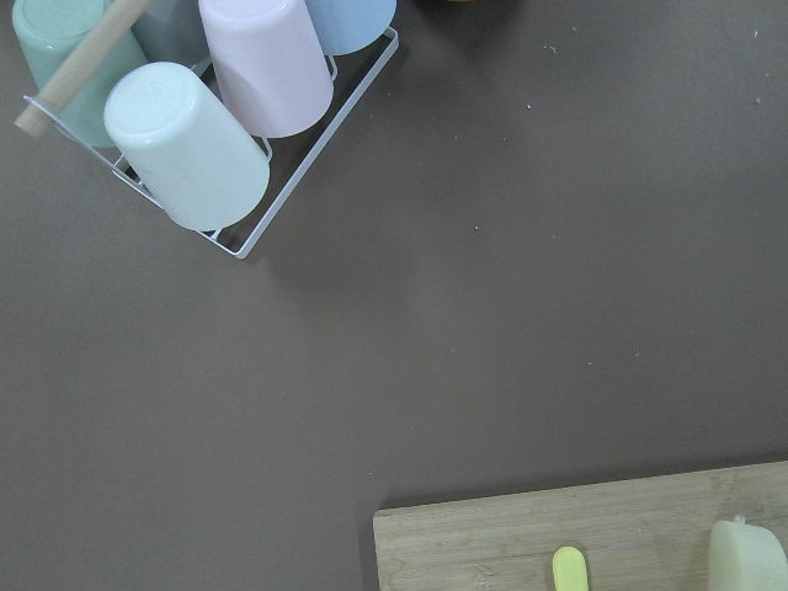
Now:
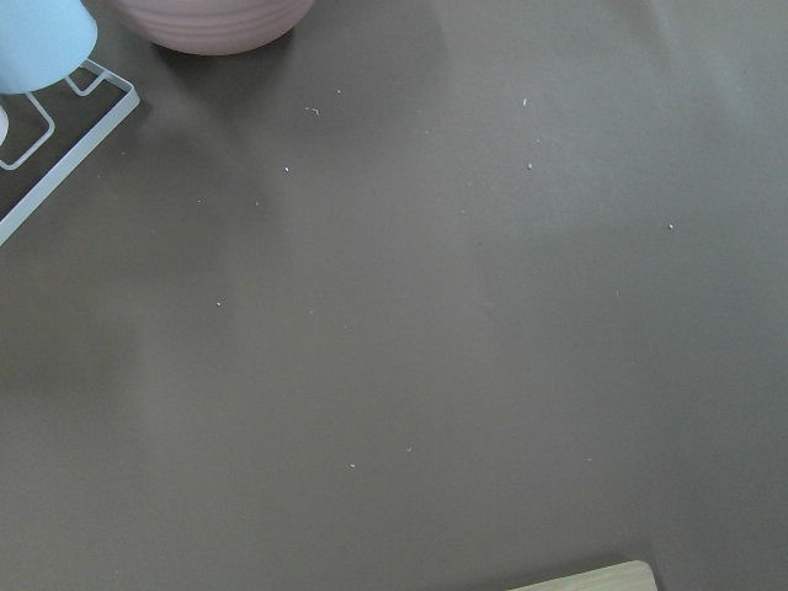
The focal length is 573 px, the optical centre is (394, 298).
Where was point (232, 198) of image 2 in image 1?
[482, 134]
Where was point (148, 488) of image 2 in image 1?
[431, 370]
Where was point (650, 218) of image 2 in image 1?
out of view
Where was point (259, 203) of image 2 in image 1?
[505, 138]
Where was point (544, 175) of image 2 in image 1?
[771, 109]
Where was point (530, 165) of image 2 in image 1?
[757, 99]
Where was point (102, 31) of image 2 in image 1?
out of view
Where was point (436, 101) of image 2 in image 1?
[666, 35]
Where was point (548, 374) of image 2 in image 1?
[763, 297]
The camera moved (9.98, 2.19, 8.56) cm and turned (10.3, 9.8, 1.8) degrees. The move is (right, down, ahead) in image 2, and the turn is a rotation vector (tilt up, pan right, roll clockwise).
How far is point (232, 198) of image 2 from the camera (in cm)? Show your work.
Match in image 1: (482, 134)
Lens distortion: small
Without the rotation = (482, 134) rotated by (-10.3, -9.8, -1.8) degrees = (378, 241)
Disparity in x = 378 - 232 = 146 px
Pixels from centre = 378 - 394 = -16 px
Depth = (focal length · move right - pixels from centre · move ahead) / disparity = (573 · 9.98 - (-16) · 8.56) / 146 = (5718.54 - (-136.96)) / 146 = 5855.5 / 146 = 40.1 cm
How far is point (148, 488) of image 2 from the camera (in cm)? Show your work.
Match in image 1: (431, 370)
Lens distortion: small
Without the rotation = (431, 370) rotated by (-10.3, -9.8, -1.8) degrees = (336, 479)
Disparity in x = 336 - 148 = 188 px
Pixels from centre = 336 - 394 = -58 px
Depth = (focal length · move right - pixels from centre · move ahead) / disparity = (573 · 9.98 - (-58) · 8.56) / 188 = (5718.54 - (-496.48)) / 188 = 6215.02 / 188 = 33.1 cm
